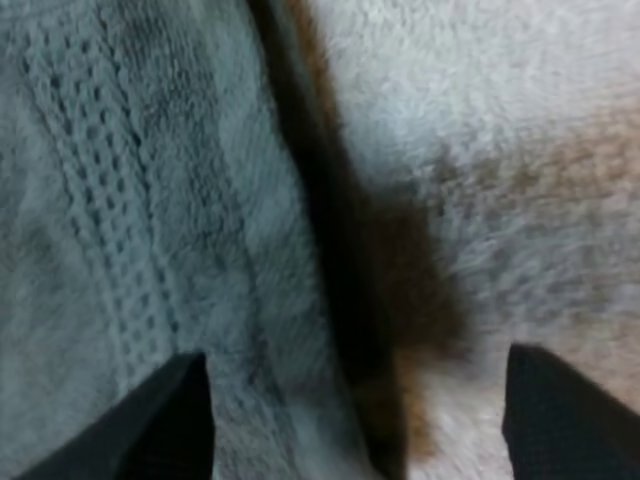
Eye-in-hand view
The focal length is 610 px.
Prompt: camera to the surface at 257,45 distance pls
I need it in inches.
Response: 5.5

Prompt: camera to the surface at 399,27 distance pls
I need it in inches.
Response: 5.1

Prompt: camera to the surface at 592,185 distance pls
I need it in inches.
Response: 4.7

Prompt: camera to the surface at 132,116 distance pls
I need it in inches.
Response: 6.0

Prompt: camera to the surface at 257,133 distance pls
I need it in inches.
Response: 5.7

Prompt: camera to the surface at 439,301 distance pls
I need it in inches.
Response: 5.5

